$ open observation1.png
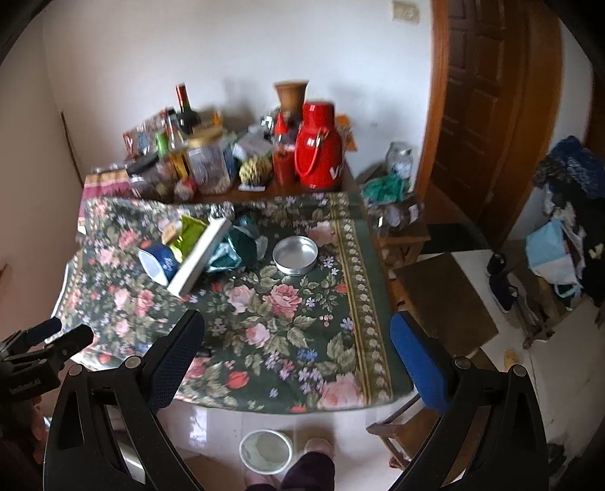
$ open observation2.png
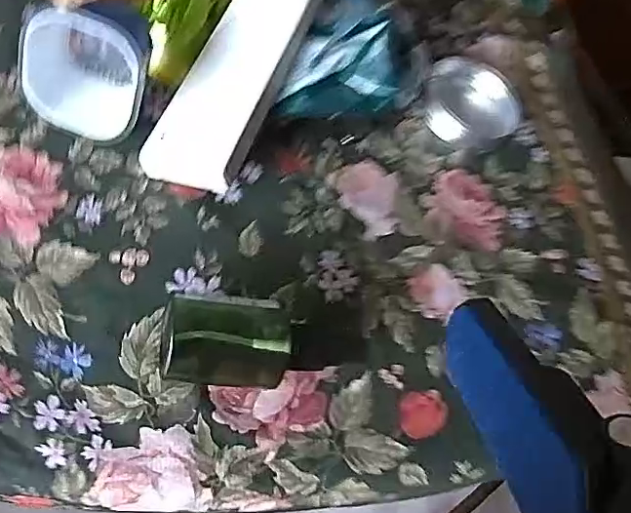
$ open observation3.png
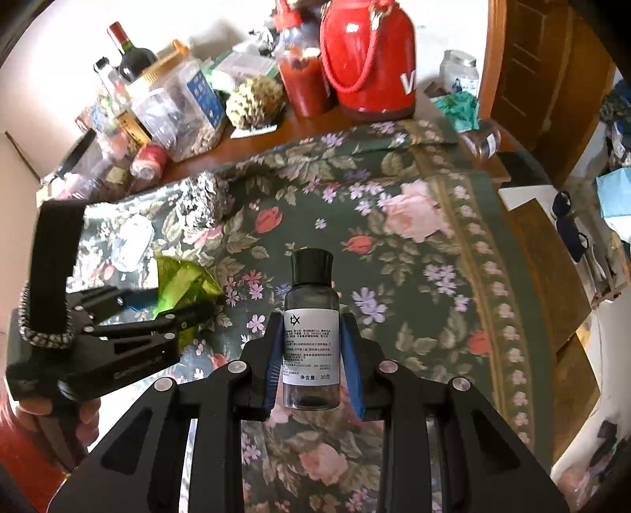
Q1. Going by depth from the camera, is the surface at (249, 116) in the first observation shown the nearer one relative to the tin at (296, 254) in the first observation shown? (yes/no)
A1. no

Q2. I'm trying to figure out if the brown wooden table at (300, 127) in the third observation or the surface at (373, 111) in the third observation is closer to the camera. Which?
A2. surface at (373, 111) in the third observation

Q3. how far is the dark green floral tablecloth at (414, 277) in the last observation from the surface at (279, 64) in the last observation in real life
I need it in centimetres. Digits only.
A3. 27.9

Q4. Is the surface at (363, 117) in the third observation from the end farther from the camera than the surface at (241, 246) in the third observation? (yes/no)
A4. yes

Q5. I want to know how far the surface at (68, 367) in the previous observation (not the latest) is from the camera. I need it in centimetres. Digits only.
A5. 24.7

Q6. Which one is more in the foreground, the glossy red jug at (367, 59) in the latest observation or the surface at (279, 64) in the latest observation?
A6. glossy red jug at (367, 59) in the latest observation

